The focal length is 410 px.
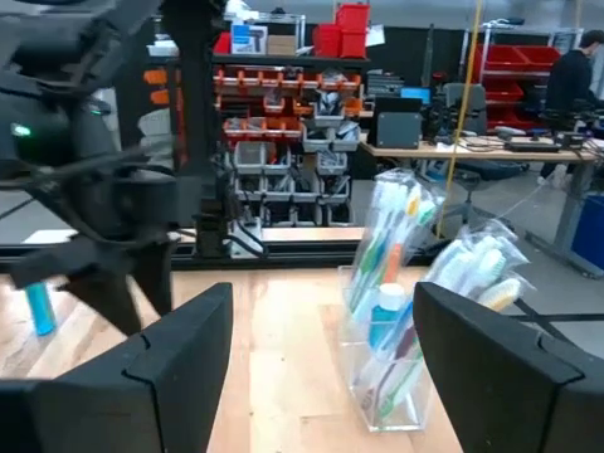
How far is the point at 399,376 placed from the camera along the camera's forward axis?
1.160 ft

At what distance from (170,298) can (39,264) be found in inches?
5.34

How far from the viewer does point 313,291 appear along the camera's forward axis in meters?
0.600

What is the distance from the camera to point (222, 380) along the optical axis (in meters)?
0.093

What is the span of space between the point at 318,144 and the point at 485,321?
2137mm

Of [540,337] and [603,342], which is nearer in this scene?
[540,337]

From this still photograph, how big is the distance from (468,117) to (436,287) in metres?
3.059

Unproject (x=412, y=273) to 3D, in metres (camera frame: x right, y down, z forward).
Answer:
(0.177, 0.076, 0.663)

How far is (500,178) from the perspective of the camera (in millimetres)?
2955

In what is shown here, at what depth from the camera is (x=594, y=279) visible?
2.527 metres

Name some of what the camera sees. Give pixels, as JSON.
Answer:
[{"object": "station", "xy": [395, 316]}]

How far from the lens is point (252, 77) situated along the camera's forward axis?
2.118 m

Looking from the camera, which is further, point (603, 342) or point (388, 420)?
point (603, 342)

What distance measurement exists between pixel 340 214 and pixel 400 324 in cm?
204.5

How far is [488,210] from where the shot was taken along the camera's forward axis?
339.1 centimetres

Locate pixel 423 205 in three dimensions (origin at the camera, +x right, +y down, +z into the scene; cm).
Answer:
(13.5, -2.3, 45.9)

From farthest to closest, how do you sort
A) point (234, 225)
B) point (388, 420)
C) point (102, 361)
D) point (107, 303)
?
1. point (234, 225)
2. point (388, 420)
3. point (107, 303)
4. point (102, 361)

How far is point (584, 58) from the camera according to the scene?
135.23 inches
